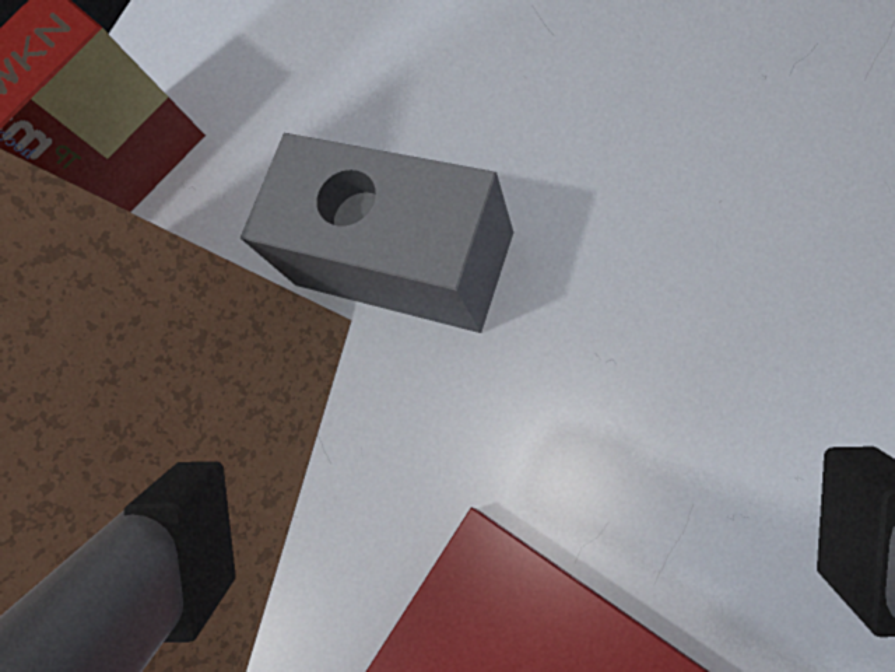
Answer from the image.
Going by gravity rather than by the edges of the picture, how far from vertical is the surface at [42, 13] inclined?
approx. 90°
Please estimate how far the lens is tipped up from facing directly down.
approx. 21°
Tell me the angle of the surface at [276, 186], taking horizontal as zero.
approx. 0°
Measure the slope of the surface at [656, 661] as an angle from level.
approx. 0°
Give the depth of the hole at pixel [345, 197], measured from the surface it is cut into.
approx. 1.3 centimeters
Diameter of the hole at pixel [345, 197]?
approx. 1.7 centimeters
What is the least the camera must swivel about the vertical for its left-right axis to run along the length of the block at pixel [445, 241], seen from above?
approx. 18°
